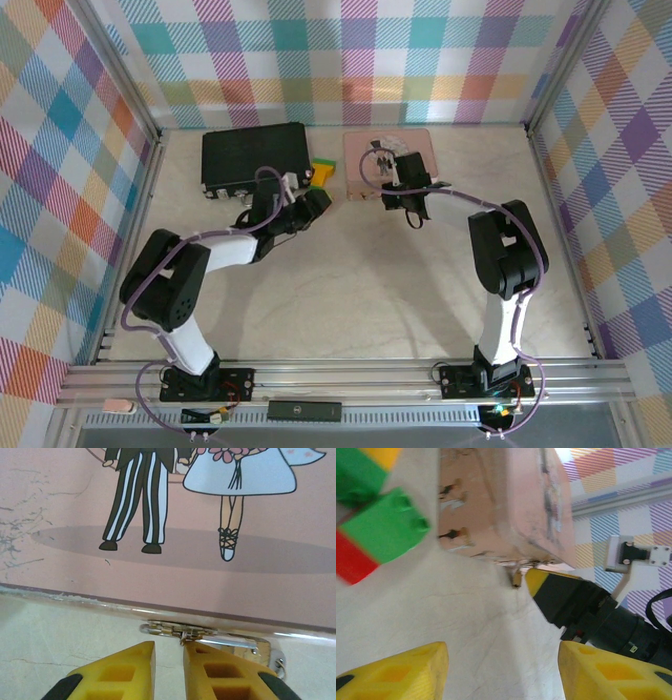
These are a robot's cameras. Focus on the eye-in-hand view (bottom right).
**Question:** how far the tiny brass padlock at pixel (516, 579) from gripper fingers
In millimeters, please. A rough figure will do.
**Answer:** 231 mm

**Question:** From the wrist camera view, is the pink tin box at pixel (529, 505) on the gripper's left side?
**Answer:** No

